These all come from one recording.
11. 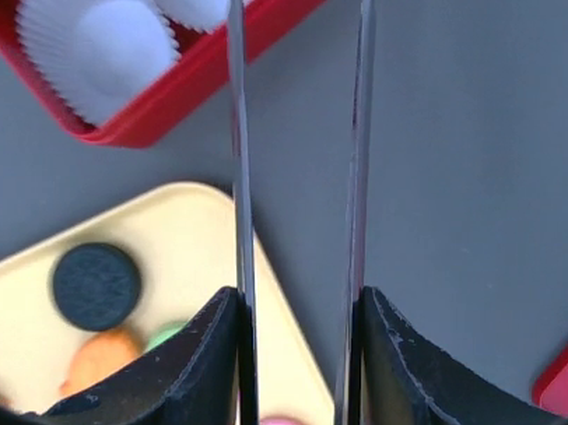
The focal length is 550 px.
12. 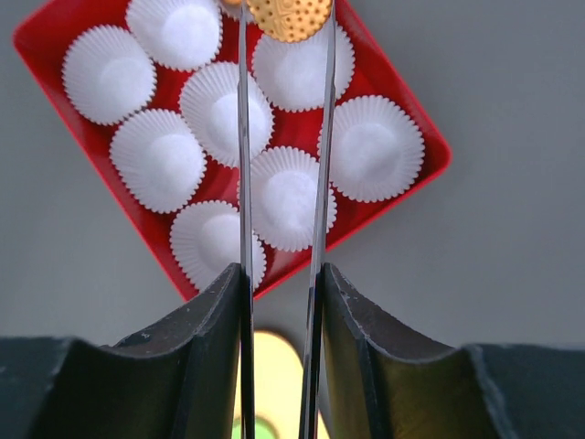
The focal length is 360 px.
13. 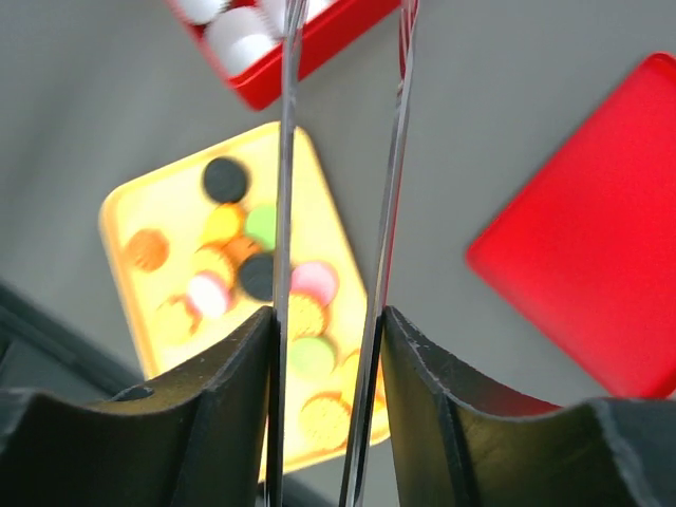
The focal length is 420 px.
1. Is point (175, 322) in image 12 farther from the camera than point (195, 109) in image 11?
no
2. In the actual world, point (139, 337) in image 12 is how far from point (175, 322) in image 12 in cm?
approximately 1.2 cm
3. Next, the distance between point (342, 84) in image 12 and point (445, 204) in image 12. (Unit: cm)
approximately 12.3 cm
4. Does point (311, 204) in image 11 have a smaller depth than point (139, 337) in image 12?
no
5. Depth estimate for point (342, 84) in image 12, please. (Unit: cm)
approximately 26.2 cm
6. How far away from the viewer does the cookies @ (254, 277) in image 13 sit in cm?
approximately 37.7 cm
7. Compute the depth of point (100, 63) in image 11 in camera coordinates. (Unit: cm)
approximately 28.3 cm
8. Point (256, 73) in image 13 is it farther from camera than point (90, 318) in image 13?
no
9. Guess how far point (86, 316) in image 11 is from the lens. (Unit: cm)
approximately 28.7 cm
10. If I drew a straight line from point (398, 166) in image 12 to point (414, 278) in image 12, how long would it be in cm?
approximately 9.1 cm
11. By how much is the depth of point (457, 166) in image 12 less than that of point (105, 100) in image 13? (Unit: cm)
14.6 cm
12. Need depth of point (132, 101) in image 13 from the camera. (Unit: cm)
approximately 42.3 cm
